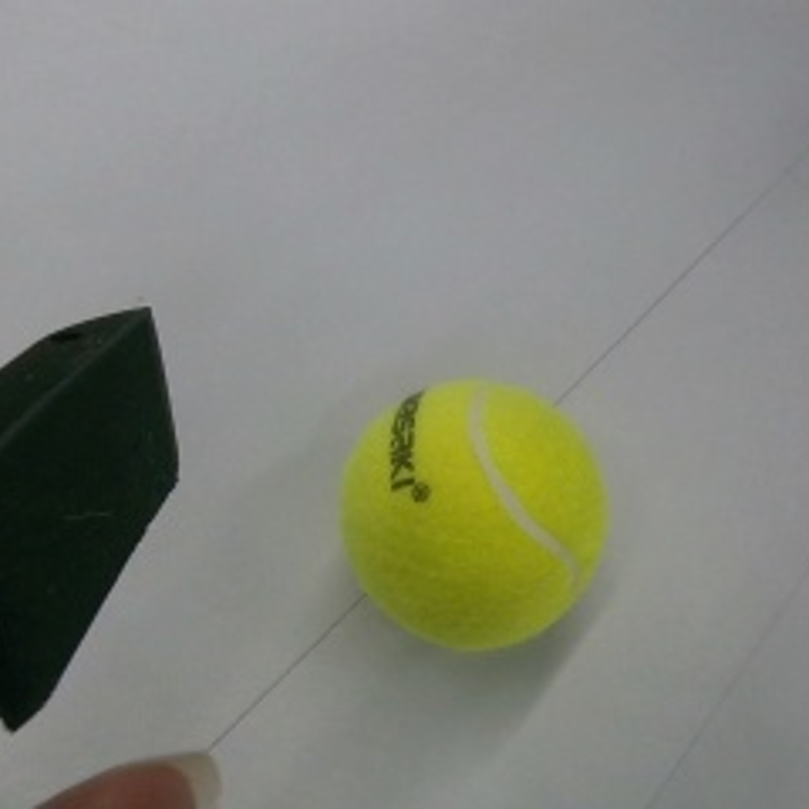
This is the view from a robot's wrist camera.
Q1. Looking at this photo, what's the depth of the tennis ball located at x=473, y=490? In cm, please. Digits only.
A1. 15.7

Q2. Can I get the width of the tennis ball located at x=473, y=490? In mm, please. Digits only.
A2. 61

